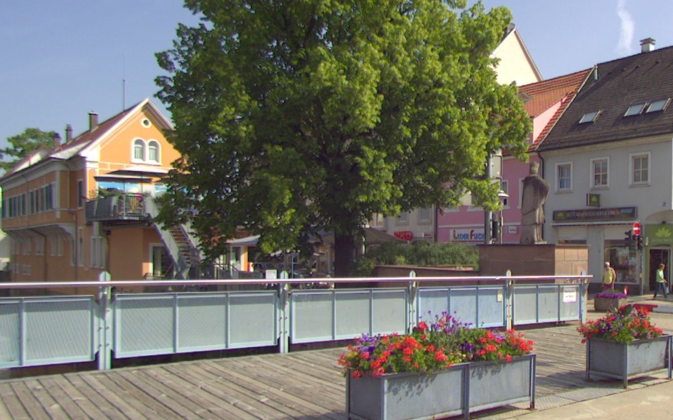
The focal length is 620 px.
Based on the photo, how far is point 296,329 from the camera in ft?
29.0

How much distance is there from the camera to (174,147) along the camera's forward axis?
2012cm

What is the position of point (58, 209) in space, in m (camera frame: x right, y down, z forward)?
(-18.65, 0.08, 45.75)

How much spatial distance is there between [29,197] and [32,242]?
23.7ft

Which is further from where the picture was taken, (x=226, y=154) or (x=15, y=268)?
(x=15, y=268)

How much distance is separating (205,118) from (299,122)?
3826 mm

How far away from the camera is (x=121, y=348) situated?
25.2 feet

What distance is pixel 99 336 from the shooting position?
7.55m

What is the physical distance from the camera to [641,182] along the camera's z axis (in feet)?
95.3

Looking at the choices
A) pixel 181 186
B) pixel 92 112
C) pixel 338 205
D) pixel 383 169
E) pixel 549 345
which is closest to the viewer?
pixel 549 345

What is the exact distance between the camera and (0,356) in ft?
23.2

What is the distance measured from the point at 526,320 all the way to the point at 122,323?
7075 mm

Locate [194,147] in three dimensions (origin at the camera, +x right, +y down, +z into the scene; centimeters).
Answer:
(-464, -197, 2190)

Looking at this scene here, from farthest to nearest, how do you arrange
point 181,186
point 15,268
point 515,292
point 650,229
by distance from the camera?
point 15,268
point 650,229
point 181,186
point 515,292

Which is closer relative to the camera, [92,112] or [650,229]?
[650,229]

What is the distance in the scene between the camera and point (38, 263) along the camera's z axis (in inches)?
2195

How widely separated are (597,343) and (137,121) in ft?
142

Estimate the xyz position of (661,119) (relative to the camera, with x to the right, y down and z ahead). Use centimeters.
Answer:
(1606, -436, 2942)

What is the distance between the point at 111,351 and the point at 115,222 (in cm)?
3310

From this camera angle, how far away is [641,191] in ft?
95.3

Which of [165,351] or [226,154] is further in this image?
[226,154]

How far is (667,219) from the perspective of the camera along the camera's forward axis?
94.4ft

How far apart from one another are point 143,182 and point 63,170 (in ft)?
29.6
